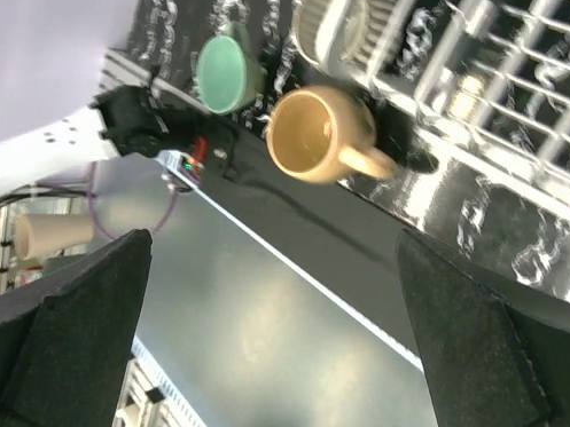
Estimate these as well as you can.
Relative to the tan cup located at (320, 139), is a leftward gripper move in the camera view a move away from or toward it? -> Away from
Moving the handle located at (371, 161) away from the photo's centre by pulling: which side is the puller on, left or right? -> Right
